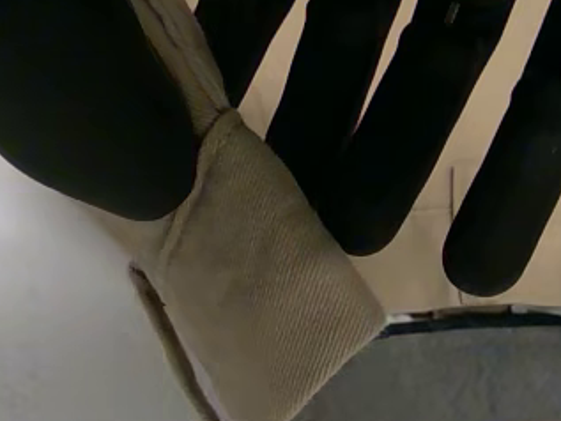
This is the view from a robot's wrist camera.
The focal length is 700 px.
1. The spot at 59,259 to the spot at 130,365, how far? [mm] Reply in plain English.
They're about 43 mm apart.
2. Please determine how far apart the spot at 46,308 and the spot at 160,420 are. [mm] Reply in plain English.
Roughly 52 mm in a straight line.
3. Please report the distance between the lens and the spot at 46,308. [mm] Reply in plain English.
Looks like 226 mm.
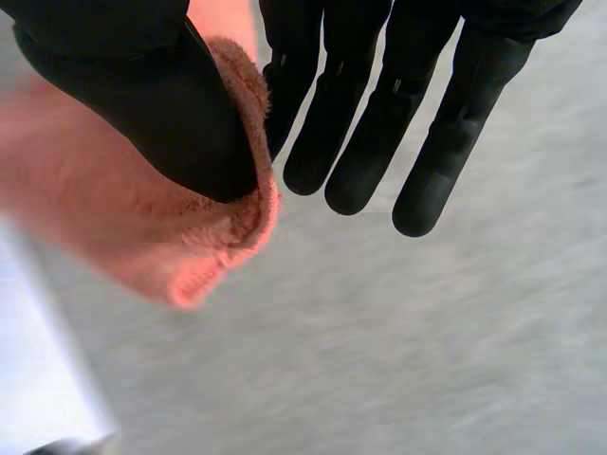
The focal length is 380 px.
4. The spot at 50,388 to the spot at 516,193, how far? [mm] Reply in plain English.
They're about 755 mm apart.
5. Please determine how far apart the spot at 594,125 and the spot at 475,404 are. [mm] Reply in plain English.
Roughly 509 mm in a straight line.
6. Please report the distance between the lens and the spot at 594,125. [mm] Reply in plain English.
Looks like 626 mm.
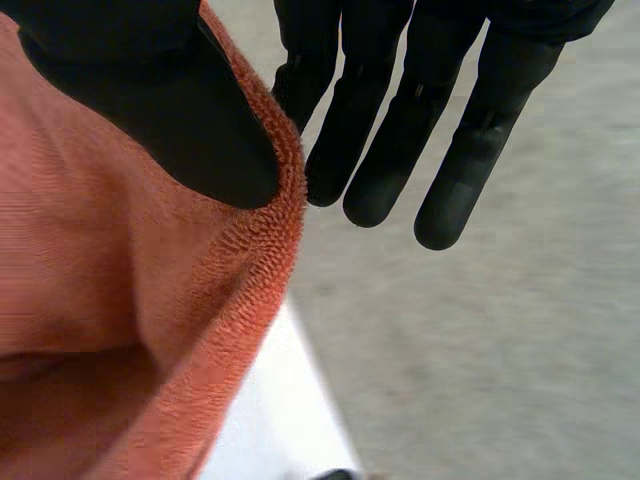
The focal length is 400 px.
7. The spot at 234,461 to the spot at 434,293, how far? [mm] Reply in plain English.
They're about 374 mm apart.
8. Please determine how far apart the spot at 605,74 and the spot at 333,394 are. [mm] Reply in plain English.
Roughly 641 mm in a straight line.
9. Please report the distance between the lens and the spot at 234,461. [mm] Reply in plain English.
Looks like 425 mm.
